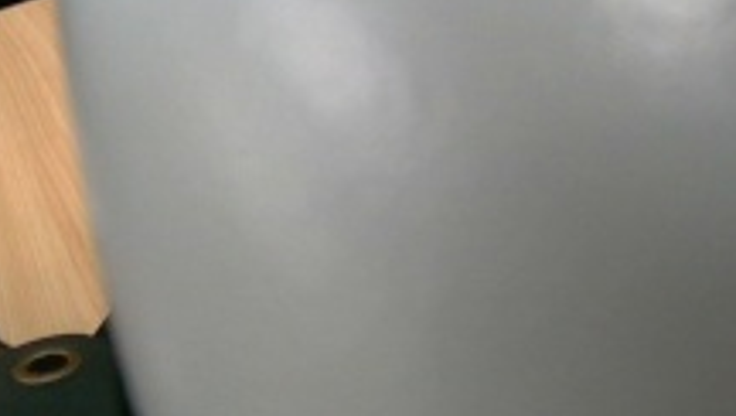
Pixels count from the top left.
Depth of the point at (18, 213) from the viewer? Answer in a sentence.

The camera sees the point at (18, 213) at a depth of 375 mm.

What's the range from the camera to the point at (76, 247)? Answer in a sentence.

The point at (76, 247) lies at roughly 358 mm from the camera.

Could you check if the point at (59, 240) is closer to the camera than 210 mm? Return a boolean.

False

So how far away from us is the point at (15, 243) in this picture? Answer in a sentence.

The scene depth at the point at (15, 243) is 362 mm.

For the log: distance between the point at (76, 247) and the point at (66, 141)? Answer in a sentence.

distance from the point at (76, 247) to the point at (66, 141) is roughly 76 mm

Say how far the point at (15, 243) is from the point at (59, 240). Answer in a sentence.

The Euclidean distance from the point at (15, 243) to the point at (59, 240) measures 21 mm.

Along the viewing direction, how far away is the point at (66, 141)? Answer in a sentence.

The camera is separated from the point at (66, 141) by 405 mm.

